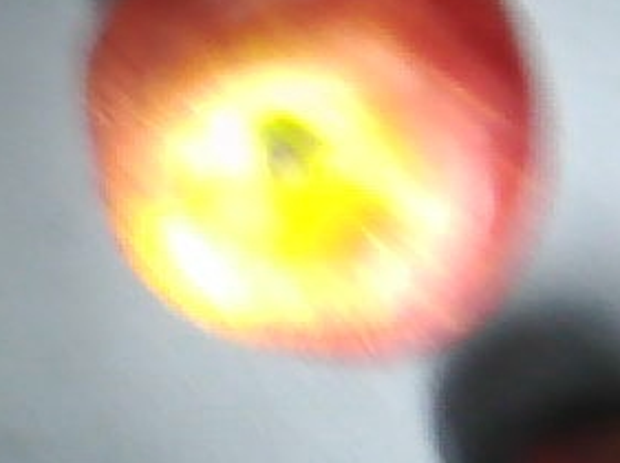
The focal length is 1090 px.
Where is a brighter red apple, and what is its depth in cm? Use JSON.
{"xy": [312, 111], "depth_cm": 14.4}
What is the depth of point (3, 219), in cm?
22.7
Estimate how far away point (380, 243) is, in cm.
15.0
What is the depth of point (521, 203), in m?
0.156
